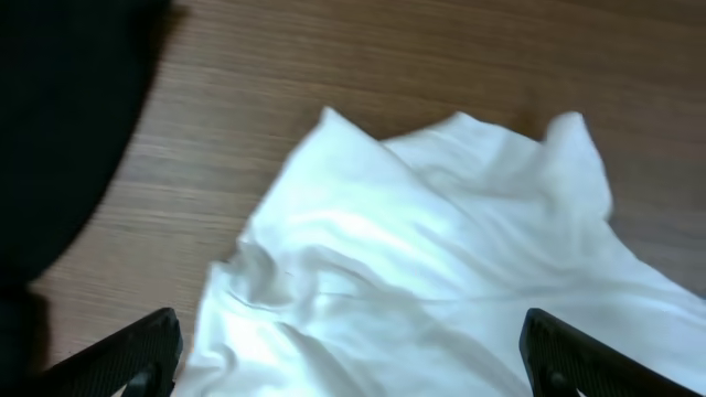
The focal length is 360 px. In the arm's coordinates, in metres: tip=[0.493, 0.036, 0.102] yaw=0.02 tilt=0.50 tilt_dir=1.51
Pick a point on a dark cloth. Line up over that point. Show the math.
Dark cloth: pixel (77, 43)
Spot straight below the gripper: (343, 266)
Offset right in the picture ≈ -0.142 m
Offset up in the picture ≈ 0.119 m
Picture right, in the arm's axes = (cos(yaw), sin(yaw)) = (cos(0.02), sin(0.02)) = (1.000, 0.020)
Picture up, in the arm's axes = (-sin(yaw), cos(yaw)) = (-0.020, 1.000)
Move = offset right * picture right + offset up * picture up = -0.142 * (1.000, 0.020) + 0.119 * (-0.020, 1.000) = (-0.144, 0.116) m
Target = tip + move = (0.493, 0.036) + (-0.144, 0.116) = (0.349, 0.152) m
Length of the move = sqrt((-0.144)^2 + 0.116^2) = 0.185 m
Already lined up (within 0.02 m)? 0.185 >= 0.02, so no
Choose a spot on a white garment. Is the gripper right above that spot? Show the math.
White garment: pixel (432, 231)
Spot straight below the gripper: (343, 266)
Offset right in the picture ≈ 0.051 m
Offset up in the picture ≈ 0.020 m
Picture right, in the arm's axes = (cos(yaw), sin(yaw)) = (cos(0.02), sin(0.02)) = (1.000, 0.020)
Picture up, in the arm's axes = (-sin(yaw), cos(yaw)) = (-0.020, 1.000)
Move = offset right * picture right + offset up * picture up = 0.051 * (1.000, 0.020) + 0.020 * (-0.020, 1.000) = (0.051, 0.021) m
Target = tip + move = (0.493, 0.036) + (0.051, 0.021) = (0.544, 0.057) m
Length of the move = sqrt(0.051^2 + 0.021^2) = 0.055 m
Lined up (within 0.02 m)? 0.055 >= 0.02, so no
